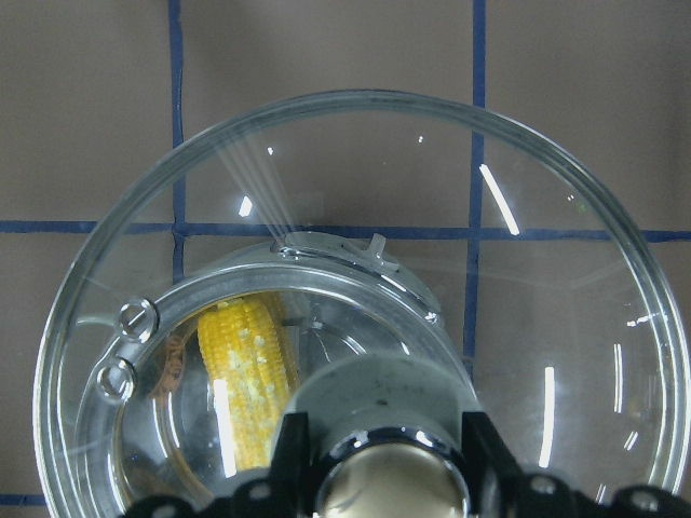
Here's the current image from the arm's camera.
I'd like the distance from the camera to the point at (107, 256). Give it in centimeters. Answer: ~18.9 cm
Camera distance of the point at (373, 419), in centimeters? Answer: ~13.7 cm
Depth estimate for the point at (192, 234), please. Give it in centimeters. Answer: ~40.8 cm
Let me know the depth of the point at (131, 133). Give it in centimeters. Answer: ~39.8 cm
